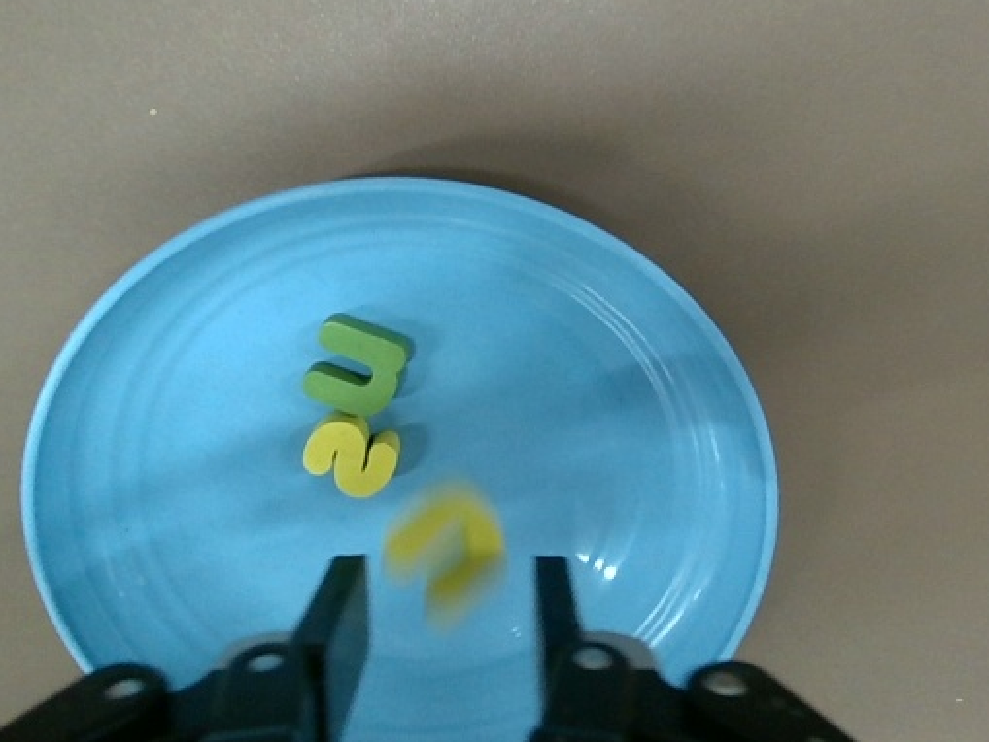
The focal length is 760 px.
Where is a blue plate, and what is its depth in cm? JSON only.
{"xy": [574, 387], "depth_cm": 20.5}
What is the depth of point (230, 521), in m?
0.214
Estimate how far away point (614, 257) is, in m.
0.177
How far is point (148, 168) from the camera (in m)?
0.188
